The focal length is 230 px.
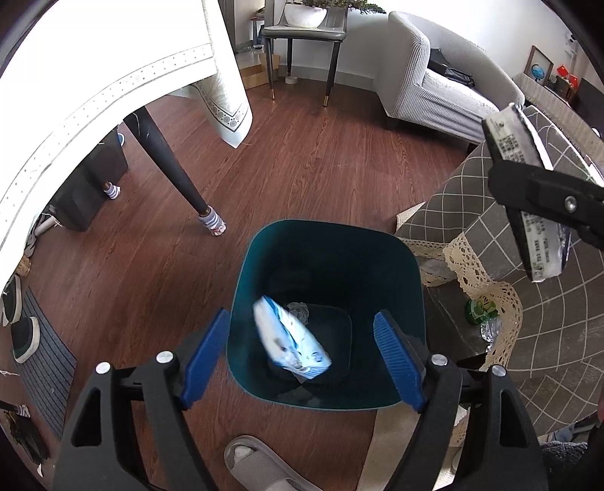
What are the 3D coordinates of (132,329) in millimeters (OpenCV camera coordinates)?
(-435, 205, 460)

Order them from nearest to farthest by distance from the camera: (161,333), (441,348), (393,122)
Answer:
1. (441,348)
2. (161,333)
3. (393,122)

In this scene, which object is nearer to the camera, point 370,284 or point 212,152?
point 370,284

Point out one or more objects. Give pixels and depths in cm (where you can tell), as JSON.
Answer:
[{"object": "dark teal trash bin", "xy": [412, 287], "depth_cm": 27.7}, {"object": "green bottle", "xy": [481, 310], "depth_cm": 35.6}, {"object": "blue-and-white packet", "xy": [289, 339]}, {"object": "slipper", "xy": [256, 464]}, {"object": "grey checked sofa", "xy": [528, 302]}]

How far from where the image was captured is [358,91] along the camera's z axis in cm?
123.5

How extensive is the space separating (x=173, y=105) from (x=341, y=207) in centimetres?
127.9

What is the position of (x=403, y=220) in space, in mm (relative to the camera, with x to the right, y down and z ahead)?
(305, -89, 634)

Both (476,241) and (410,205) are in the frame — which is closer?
(476,241)

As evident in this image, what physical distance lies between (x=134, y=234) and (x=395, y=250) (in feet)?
2.384

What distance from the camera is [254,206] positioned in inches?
26.59

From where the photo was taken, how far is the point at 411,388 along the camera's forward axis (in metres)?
0.064

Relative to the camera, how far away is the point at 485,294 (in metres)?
0.203

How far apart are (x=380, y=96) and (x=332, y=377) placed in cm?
118.5

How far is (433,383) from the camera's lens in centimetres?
6.0

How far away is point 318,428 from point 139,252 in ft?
2.176

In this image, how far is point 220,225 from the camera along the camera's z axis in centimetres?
60.2

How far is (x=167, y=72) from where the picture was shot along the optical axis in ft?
0.573

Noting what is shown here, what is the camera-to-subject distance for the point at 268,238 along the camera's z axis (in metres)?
0.306
